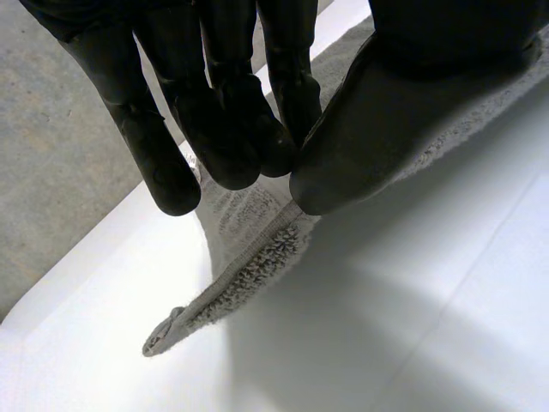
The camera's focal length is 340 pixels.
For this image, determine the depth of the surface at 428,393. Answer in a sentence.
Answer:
The depth of the surface at 428,393 is 5.6 in.
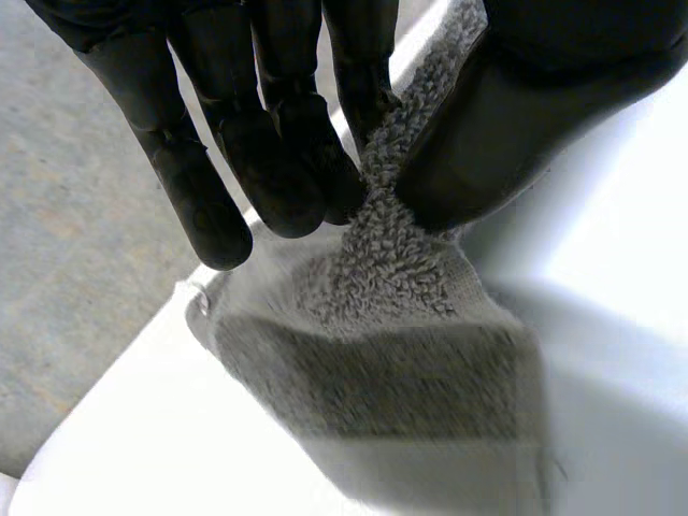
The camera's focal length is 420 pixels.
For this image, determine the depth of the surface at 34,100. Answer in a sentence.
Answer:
The depth of the surface at 34,100 is 17.4 in.
